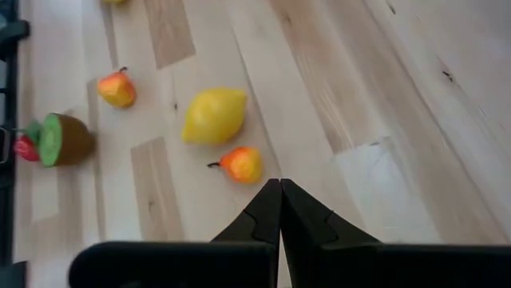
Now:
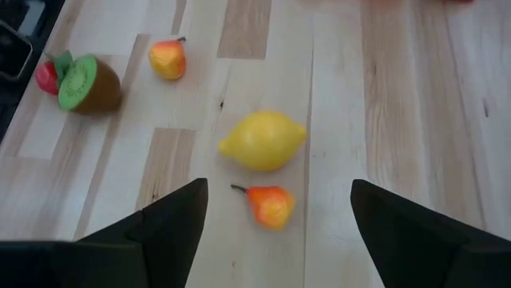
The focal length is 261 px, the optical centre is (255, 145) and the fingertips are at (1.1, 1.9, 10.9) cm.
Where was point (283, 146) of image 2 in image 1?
[228, 110]
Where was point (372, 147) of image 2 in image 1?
[309, 81]
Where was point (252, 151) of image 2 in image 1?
[208, 127]
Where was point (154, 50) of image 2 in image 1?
[101, 86]
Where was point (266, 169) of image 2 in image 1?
[226, 137]
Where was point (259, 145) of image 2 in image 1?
[211, 119]
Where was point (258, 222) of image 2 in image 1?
[237, 181]
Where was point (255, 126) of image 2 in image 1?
[202, 107]
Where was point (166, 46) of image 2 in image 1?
[110, 78]
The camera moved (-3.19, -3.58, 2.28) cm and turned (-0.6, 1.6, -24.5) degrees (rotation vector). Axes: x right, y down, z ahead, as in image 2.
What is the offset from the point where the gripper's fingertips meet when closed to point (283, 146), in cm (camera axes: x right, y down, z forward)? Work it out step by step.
In image 1: (228, 110)
Lens distortion: small
Without the rotation = (228, 110) rotated by (0.6, -1.6, 24.5) degrees = (238, 98)
Shift in y = 98 - 146 = -48 px
Pixels from centre = 98 - 145 = -47 px
Depth = (focal length * move down - pixels from centre * move ahead) / shift = (261 * (-3.58) - (-47) * 2.28) / (-48) = (-934.38 - (-107.16)) / (-48) = -827.22 / (-48) = 17.2 cm
Right of the camera = (x - centre x) * depth / focal length = (283 - 255) * 17.2 / 261 = 1.8 cm
Down from the camera = (y - centre y) * depth / focal length = (146 - 145) * 17.2 / 261 = 0.1 cm
From the fingertips = (right, down, depth) - fingertips = (1.8, 0.1, 17.2) - (1.1, 1.9, 10.9) = (0.7, -1.8, 6.3) cm
Between the fingers? no
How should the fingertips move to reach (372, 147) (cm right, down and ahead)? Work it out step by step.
In image 1: (309, 81)
Lens distortion: small
Without the rotation = (309, 81) rotated by (0.6, -1.6, 24.5) degrees = (324, 105)
Shift in x = 324 - 372 = -48 px
Pixels from centre = 324 - 255 = 69 px
Depth = (focal length * move right - pixels from centre * move ahead) / shift = (261 * (-3.19) - 69 * 2.28) / (-48) = (-832.59 - 157.32) / (-48) = -989.91 / (-48) = 20.6 cm
Right of the camera = (x - centre x) * depth / focal length = (372 - 255) * 20.6 / 261 = 9.2 cm
Down from the camera = (y - centre y) * depth / focal length = (147 - 145) * 20.6 / 261 = 0.2 cm
From the fingertips = (right, down, depth) - fingertips = (9.2, 0.2, 20.6) - (1.1, 1.9, 10.9) = (8.1, -1.7, 9.7) cm
Between the fingers? no
